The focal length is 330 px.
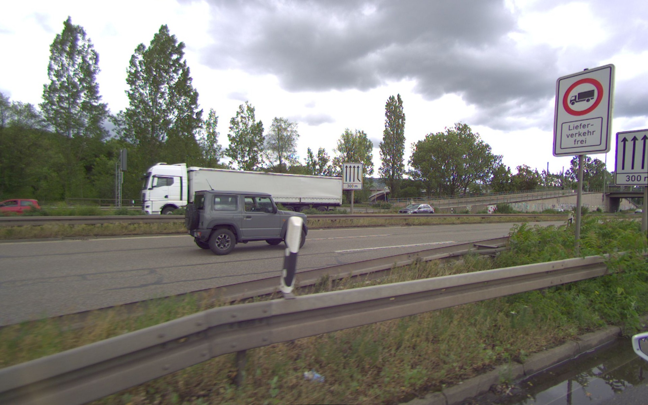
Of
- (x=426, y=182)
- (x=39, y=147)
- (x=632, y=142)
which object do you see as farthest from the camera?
(x=426, y=182)

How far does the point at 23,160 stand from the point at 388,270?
40.3m

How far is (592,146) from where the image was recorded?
5.26 meters

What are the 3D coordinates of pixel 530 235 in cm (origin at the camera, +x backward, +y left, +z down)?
(-732, -449, 64)

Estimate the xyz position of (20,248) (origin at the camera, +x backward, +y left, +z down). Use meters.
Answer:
(-9.56, 8.80, 1.20)

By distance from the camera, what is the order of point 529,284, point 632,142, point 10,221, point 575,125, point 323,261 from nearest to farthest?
point 529,284 → point 575,125 → point 323,261 → point 632,142 → point 10,221

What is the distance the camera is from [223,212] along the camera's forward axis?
8951mm

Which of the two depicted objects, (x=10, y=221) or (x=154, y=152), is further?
(x=154, y=152)

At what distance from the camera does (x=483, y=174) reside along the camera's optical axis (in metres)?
67.5

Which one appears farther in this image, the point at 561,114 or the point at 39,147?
the point at 39,147

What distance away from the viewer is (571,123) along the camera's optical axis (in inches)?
218

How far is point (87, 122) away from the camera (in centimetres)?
3209

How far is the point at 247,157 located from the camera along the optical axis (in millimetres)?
49889

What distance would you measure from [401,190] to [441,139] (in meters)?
12.3

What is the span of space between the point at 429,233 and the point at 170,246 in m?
11.7

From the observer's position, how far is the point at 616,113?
5016 mm

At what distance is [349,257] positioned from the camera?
8.84 m

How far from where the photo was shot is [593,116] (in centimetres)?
528

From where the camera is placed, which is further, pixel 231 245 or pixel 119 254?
pixel 231 245

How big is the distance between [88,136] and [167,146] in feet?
28.4

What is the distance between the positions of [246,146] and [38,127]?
23790 mm

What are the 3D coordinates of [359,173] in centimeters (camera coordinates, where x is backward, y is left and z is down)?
(-2065, -207, -187)

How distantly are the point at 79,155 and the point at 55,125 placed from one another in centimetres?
415
